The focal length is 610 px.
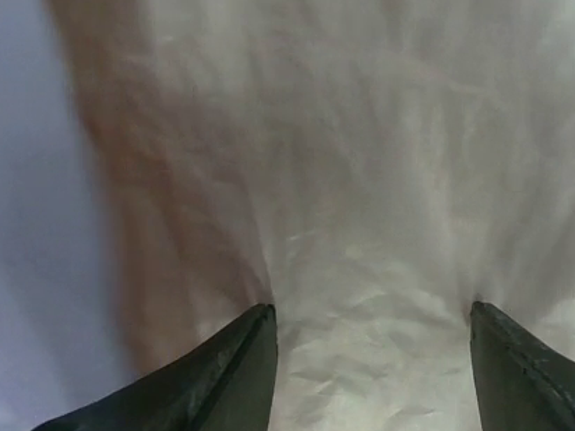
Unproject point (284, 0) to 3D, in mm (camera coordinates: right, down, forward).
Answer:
(0, -44, 126)

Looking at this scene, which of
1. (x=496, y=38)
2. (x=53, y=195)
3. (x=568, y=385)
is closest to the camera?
(x=568, y=385)

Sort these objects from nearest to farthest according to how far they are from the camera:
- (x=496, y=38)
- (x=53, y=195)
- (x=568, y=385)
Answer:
(x=568, y=385)
(x=496, y=38)
(x=53, y=195)

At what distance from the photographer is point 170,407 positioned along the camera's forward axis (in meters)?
0.086

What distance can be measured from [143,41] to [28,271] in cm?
6.3

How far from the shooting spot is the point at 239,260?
0.145m

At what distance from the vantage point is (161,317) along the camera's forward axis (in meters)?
0.152

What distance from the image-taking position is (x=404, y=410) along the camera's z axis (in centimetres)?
15.2

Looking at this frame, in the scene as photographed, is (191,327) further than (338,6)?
Yes

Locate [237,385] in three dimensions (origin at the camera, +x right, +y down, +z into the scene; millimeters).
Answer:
(-9, 31, 111)

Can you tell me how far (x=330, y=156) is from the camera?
134 mm

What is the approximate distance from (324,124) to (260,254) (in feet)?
0.112

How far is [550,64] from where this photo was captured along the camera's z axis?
0.405 feet

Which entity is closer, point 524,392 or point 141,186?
point 524,392

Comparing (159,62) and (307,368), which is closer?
(159,62)

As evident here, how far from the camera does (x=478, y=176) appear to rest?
13.1cm

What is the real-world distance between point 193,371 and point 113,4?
2.98 inches

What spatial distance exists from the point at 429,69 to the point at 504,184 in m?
0.031

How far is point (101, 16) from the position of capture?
130 mm

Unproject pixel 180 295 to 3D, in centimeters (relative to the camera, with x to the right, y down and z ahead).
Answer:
(-2.5, 1.9, 15.0)

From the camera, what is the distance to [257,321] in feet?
0.440

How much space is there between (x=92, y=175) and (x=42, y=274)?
0.030 m

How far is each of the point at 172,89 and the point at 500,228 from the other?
3.08 inches
